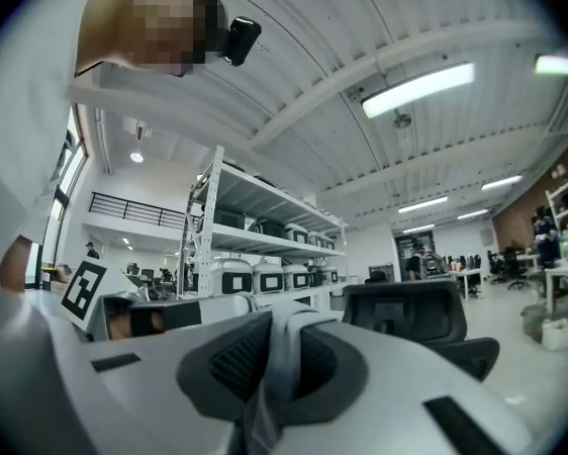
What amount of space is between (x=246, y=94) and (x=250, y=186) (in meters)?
1.089

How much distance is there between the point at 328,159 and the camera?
7.543 feet

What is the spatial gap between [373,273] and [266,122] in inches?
115.64

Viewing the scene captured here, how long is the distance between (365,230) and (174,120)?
5690 millimetres

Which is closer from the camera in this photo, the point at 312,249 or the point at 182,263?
the point at 182,263

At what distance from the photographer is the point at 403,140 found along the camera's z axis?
4.709ft

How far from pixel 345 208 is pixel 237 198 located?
343.3 cm

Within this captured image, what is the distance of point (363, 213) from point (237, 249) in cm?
413.8

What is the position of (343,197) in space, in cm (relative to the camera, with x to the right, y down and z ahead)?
(139.6, -70.9, 345.2)

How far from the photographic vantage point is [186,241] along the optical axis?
1.120 meters

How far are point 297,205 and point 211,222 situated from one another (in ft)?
3.006

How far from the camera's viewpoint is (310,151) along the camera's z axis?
2.138m

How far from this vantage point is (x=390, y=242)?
14.519 feet

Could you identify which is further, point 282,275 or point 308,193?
point 308,193

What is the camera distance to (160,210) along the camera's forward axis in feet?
16.672

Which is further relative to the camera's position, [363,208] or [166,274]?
[166,274]

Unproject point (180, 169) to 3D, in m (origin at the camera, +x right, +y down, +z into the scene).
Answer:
(-3.851, -2.212, 4.834)

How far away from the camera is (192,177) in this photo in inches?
200.46

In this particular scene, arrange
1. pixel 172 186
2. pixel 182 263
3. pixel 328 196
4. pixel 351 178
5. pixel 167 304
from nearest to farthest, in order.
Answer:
pixel 167 304 → pixel 182 263 → pixel 351 178 → pixel 328 196 → pixel 172 186

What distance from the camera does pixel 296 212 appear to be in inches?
66.25

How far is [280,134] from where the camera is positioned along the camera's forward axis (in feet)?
6.039

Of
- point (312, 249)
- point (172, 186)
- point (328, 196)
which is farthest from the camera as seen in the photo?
point (172, 186)

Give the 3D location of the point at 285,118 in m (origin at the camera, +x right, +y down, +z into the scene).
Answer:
(0.022, -1.153, 1.426)
